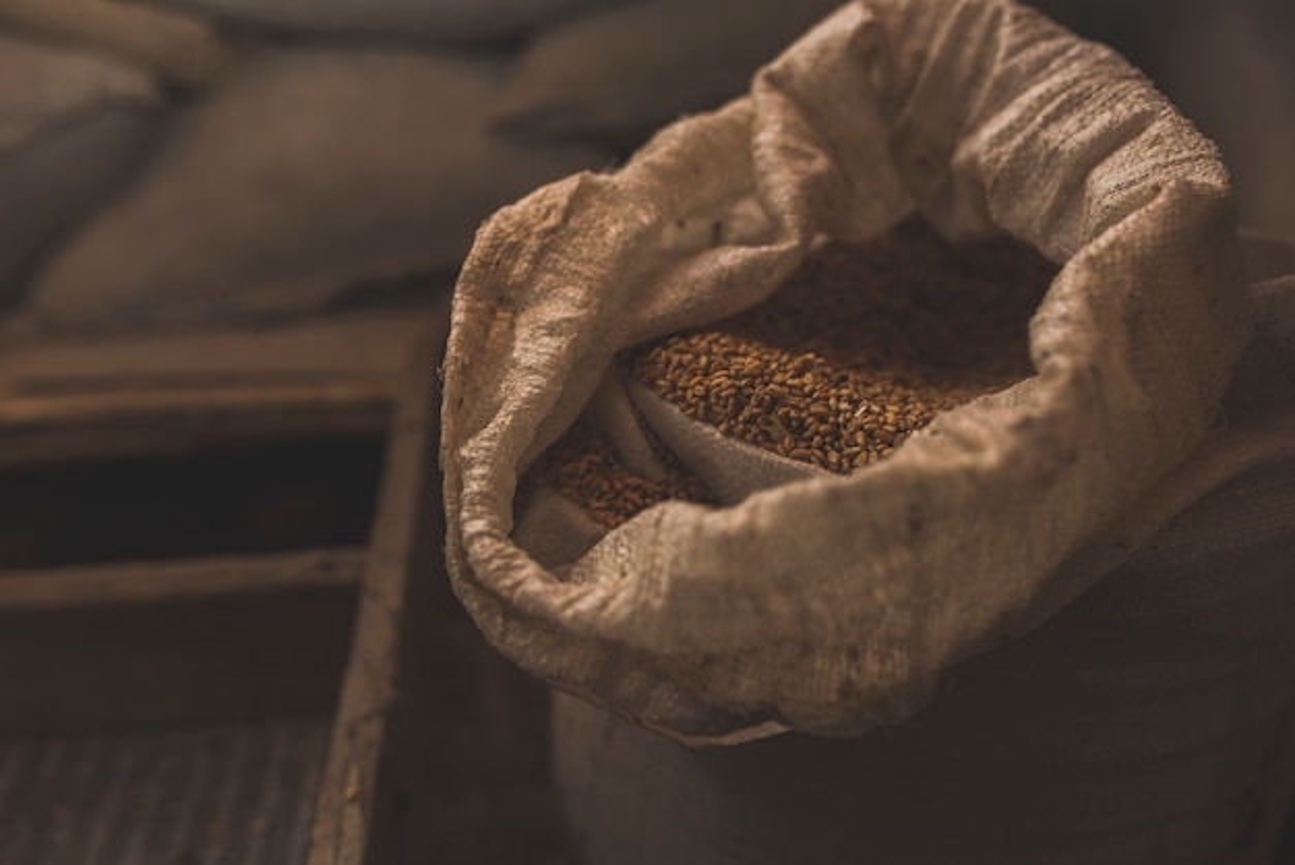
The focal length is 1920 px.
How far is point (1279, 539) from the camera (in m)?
1.183
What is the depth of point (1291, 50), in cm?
162.8
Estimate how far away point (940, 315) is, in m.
1.380
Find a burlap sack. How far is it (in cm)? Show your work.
Position in the image: (298, 191)
Edges: (29, 299), (600, 154)
Apparent size = √((600 − 29)² + (299 − 154)²) = 589 px
Actual size ≈ 60.0 cm
Depth = focal length × actual size / apparent size = 1920 × 60.0 / 589 = 195.6 cm
